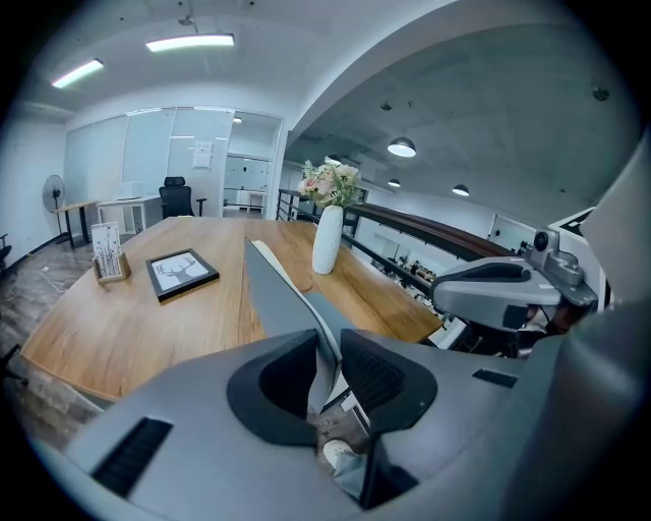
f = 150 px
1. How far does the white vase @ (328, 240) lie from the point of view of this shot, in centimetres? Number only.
42.5
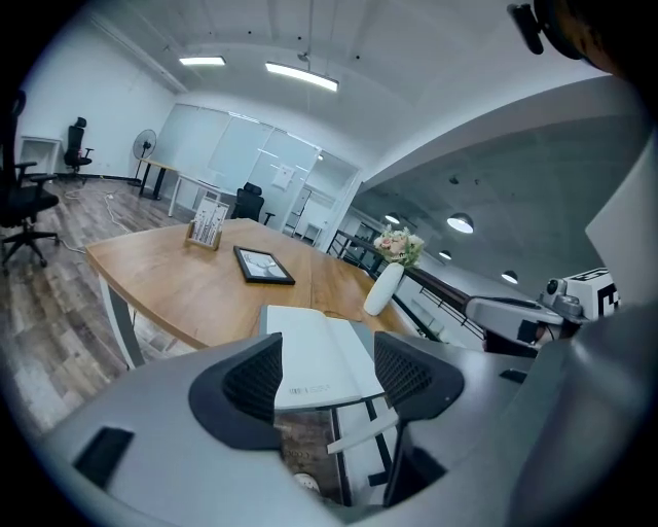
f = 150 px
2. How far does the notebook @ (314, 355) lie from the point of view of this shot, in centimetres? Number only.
24.0
